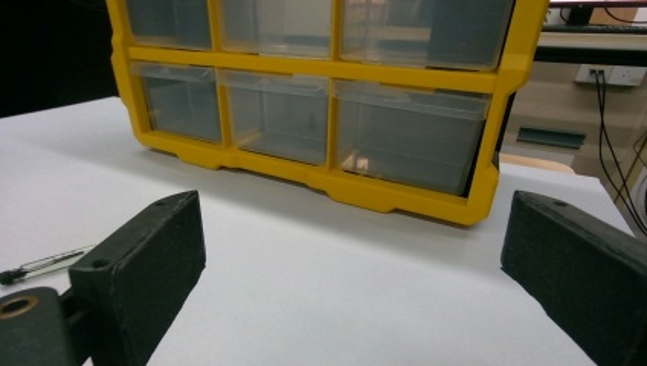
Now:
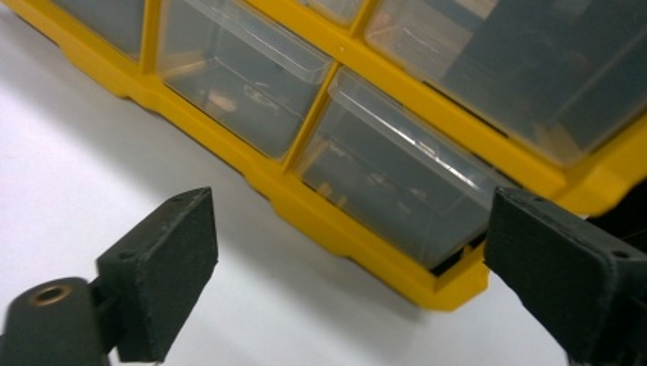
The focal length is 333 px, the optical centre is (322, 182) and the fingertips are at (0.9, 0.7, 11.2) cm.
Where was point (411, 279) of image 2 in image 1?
[445, 203]
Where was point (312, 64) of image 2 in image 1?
[317, 85]
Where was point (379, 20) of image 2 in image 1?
[346, 47]
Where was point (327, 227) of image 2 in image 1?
[373, 193]
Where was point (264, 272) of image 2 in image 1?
[340, 233]
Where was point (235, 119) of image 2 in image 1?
[288, 151]
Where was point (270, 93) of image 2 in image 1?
[307, 134]
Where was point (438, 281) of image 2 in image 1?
[467, 198]
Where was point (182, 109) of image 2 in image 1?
[254, 159]
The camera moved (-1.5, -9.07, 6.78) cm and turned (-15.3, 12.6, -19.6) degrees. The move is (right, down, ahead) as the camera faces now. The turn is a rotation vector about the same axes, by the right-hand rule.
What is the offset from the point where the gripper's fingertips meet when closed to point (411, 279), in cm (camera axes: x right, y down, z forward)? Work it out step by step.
In image 1: (445, 203)
Lens distortion: small
Corrected for the turn = (445, 203) rotated by (15.3, -12.6, 19.6) degrees = (370, 142)
Parallax in y = 142 - 279 = -137 px
Pixels from centre = 142 - 182 = -40 px
Depth = (focal length * move down - pixels from centre * move ahead) / parallax = (333 * (-9.07) - (-40) * 6.78) / (-137) = (-3020.31 - (-271.2)) / (-137) = -2749.11 / (-137) = 20.1 cm
Right of the camera = (x - centre x) * depth / focal length = (411 - 322) * 20.1 / 333 = 5.4 cm
Down from the camera = (y - centre y) * depth / focal length = (279 - 182) * 20.1 / 333 = 5.9 cm
From the fingertips = (right, down, depth) - fingertips = (5.4, 5.9, 20.1) - (0.9, 0.7, 11.2) = (4.5, 5.2, 8.9) cm
Is that point where the fingertips would close? no
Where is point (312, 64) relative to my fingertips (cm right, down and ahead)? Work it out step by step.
In image 1: (317, 85)
Lens distortion: small
Corrected for the turn = (317, 85) rotated by (15.3, -12.6, 19.6) degrees = (293, -32)
Parallax in y = -32 - 64 = -96 px
Pixels from centre = -32 - 182 = -214 px
Depth = (focal length * move down - pixels from centre * move ahead) / parallax = (333 * (-9.07) - (-214) * 6.78) / (-96) = (-3020.31 - (-1450.92)) / (-96) = -1569.39 / (-96) = 16.3 cm
Right of the camera = (x - centre x) * depth / focal length = (312 - 322) * 16.3 / 333 = -0.5 cm
Down from the camera = (y - centre y) * depth / focal length = (64 - 182) * 16.3 / 333 = -5.8 cm
From the fingertips = (right, down, depth) - fingertips = (-0.5, -5.8, 16.3) - (0.9, 0.7, 11.2) = (-1.4, -6.5, 5.1) cm
Is that point where the fingertips would close? no
